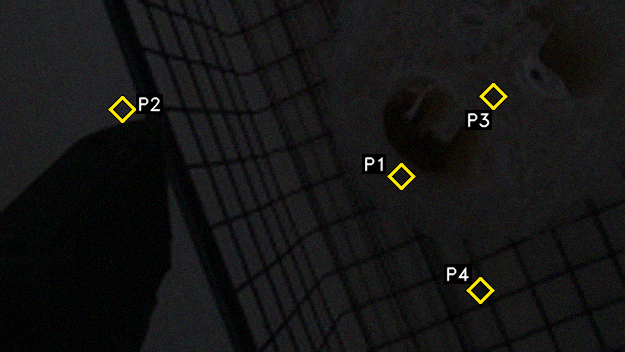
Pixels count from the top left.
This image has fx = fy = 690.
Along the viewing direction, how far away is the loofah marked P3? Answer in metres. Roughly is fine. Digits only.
0.13
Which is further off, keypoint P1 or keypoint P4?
keypoint P4
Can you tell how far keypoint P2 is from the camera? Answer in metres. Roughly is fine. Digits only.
0.22
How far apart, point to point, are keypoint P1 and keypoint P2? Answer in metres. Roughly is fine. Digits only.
0.12
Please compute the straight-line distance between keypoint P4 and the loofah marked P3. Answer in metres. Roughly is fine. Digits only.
0.09
